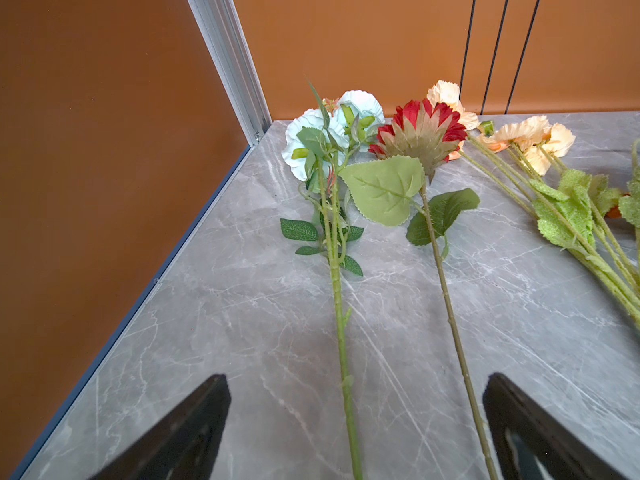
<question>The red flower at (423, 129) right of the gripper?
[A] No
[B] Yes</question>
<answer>B</answer>
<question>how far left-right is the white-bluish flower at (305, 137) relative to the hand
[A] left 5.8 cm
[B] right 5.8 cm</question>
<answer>A</answer>
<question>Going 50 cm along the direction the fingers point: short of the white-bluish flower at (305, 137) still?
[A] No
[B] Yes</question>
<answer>A</answer>
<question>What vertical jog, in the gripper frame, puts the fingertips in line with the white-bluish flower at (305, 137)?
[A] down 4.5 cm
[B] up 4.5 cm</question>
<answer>B</answer>
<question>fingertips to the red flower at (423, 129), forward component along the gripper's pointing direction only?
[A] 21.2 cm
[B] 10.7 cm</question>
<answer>A</answer>
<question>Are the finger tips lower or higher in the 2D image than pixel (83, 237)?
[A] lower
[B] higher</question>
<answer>A</answer>
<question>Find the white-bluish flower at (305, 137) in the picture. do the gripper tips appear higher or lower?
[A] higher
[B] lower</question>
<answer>B</answer>
